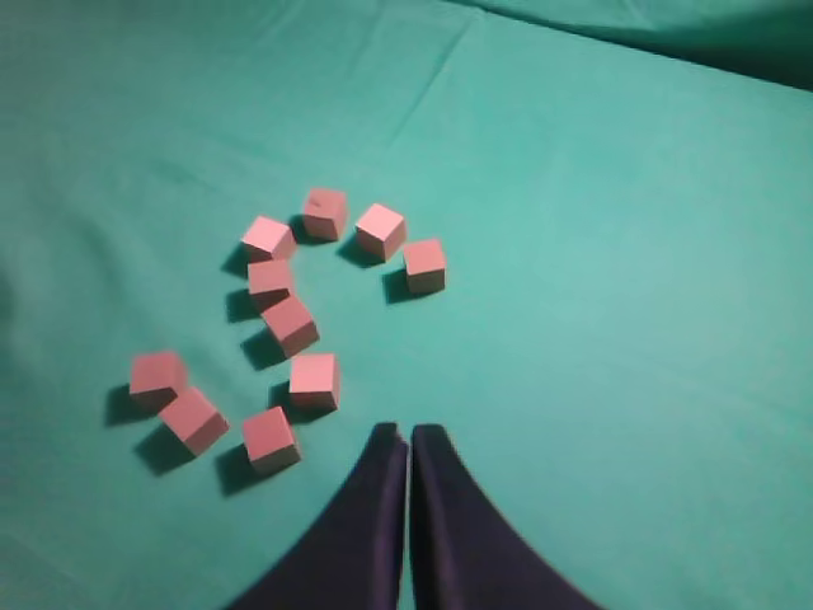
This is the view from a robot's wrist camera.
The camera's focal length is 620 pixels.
Input: Tell me if the cubes is wider than 2 cm.
Output: yes
